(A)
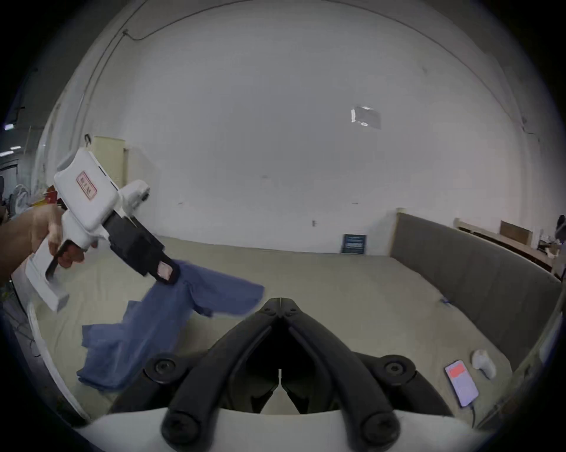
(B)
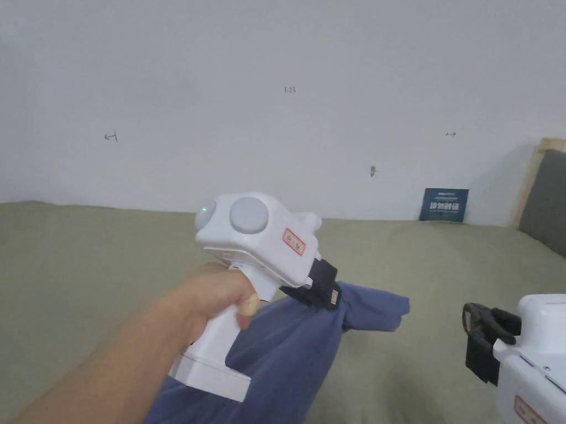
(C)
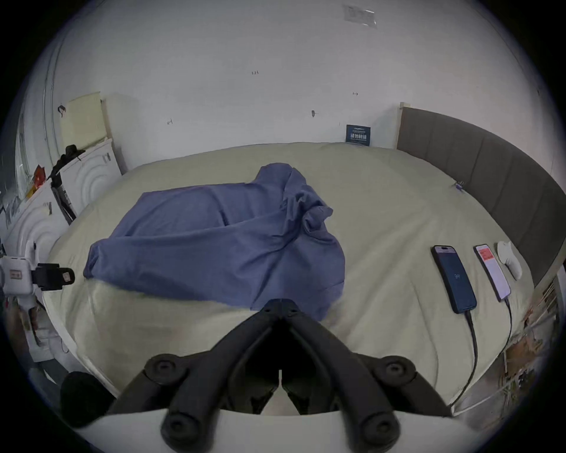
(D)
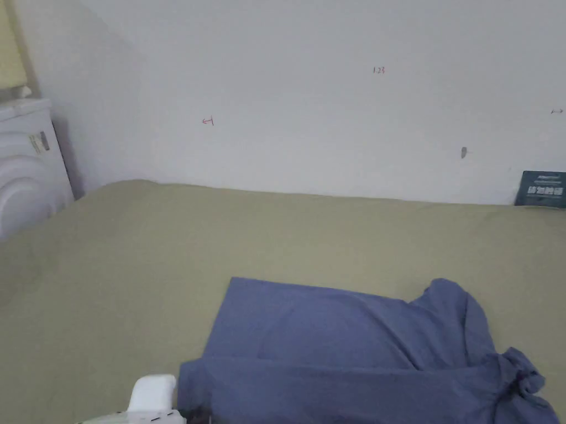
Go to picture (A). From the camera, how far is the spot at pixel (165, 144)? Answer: 99.2 centimeters
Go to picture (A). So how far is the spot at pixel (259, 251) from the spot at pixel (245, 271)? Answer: 27.7 centimeters
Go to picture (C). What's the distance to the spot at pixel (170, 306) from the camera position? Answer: 21.1 centimeters
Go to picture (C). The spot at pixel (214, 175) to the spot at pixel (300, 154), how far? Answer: 38.8 centimeters
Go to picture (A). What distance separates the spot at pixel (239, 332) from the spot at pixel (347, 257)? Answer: 101.8 centimeters
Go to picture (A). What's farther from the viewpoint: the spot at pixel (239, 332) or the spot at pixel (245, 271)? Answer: the spot at pixel (245, 271)
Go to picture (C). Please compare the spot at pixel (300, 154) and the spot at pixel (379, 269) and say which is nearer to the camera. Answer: the spot at pixel (379, 269)
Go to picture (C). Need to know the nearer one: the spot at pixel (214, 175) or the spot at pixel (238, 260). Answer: the spot at pixel (238, 260)
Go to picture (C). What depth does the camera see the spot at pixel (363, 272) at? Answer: 23.2 centimeters
